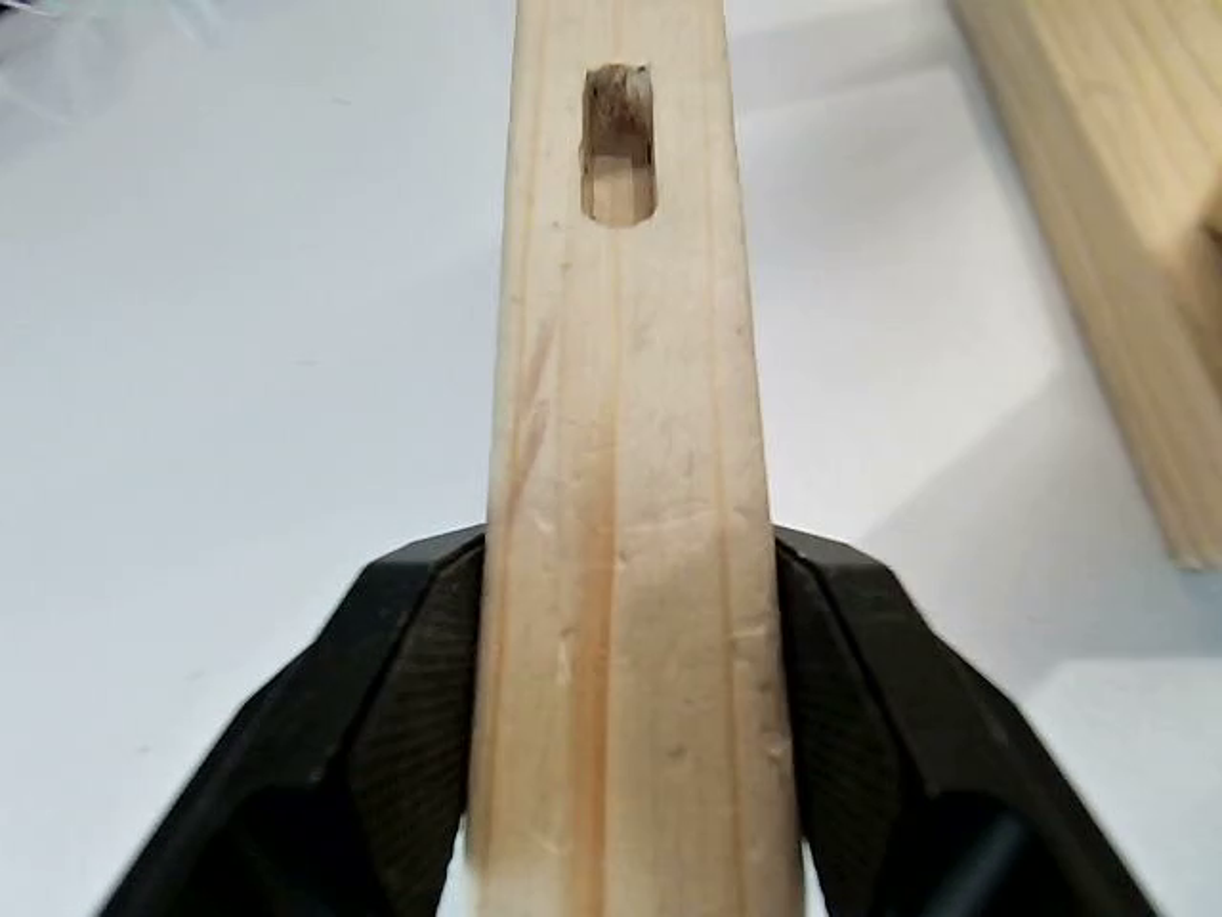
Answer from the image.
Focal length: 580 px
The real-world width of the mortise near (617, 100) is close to 1.3cm.
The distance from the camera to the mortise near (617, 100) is 10.8cm.
